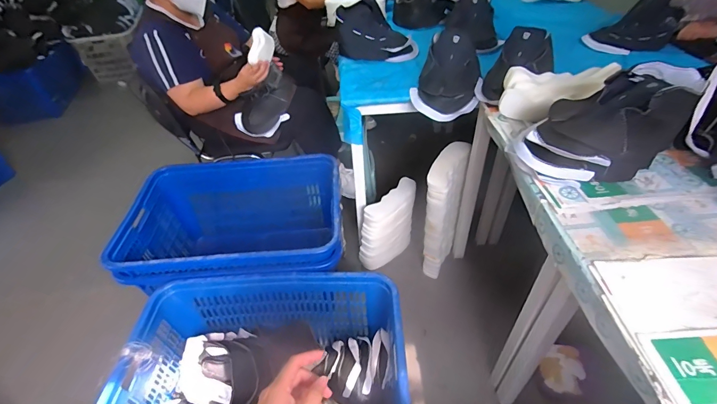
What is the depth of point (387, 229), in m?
1.491
